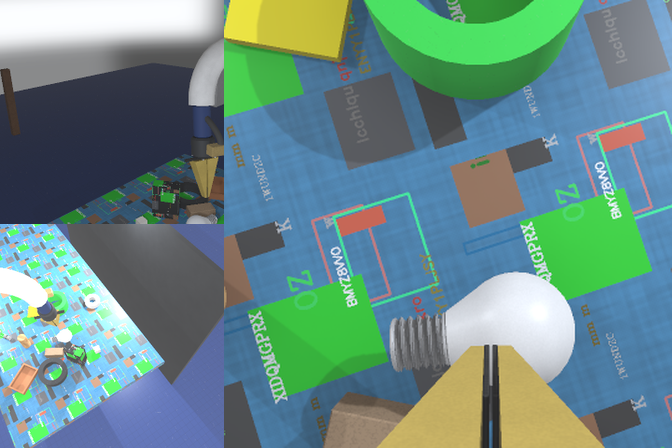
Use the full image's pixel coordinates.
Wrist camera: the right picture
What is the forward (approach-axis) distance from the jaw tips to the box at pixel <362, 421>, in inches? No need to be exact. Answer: 3
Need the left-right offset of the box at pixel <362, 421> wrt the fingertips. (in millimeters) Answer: left by 61
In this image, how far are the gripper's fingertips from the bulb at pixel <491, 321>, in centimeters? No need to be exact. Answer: 7
